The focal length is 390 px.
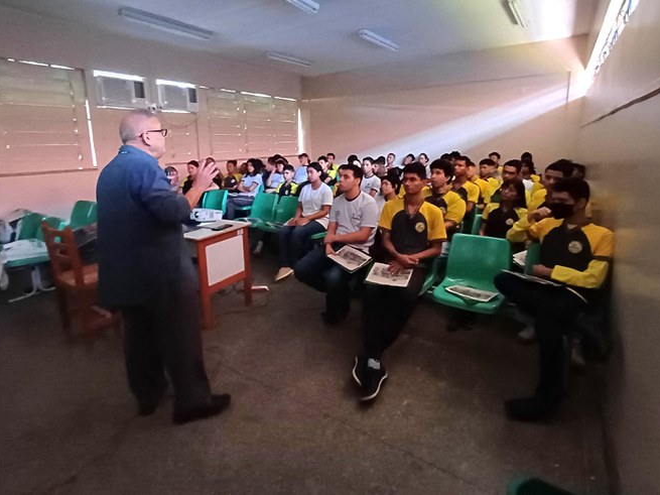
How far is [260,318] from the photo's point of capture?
3.17 m

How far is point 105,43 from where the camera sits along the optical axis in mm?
5489

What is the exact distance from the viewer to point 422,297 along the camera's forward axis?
3.29 metres

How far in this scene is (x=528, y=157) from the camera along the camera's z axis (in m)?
6.62

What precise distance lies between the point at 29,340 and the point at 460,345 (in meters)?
3.10

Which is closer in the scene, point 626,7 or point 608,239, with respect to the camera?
point 608,239

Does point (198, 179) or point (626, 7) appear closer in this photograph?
point (198, 179)

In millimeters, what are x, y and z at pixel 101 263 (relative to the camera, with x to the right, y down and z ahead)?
(-1048, 74, 1796)

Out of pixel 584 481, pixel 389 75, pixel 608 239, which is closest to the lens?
pixel 584 481

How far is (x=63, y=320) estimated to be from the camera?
3004 millimetres

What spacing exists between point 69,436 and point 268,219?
3.40 metres

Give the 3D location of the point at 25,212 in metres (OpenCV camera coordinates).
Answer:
(-3.54, -0.41, 4.56)

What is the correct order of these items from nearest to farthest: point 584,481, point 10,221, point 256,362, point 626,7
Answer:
point 584,481 < point 256,362 < point 626,7 < point 10,221

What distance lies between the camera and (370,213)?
122 inches

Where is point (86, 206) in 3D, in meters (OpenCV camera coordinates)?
(-2.81, -0.48, 4.52)

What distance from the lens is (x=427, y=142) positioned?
27.6 feet

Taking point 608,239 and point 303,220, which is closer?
point 608,239

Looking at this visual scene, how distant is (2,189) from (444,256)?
16.7ft

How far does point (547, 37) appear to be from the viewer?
658 centimetres

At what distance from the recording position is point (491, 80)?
7.49m

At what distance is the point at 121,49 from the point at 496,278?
241 inches

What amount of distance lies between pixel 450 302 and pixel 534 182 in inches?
115

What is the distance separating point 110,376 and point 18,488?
80 centimetres
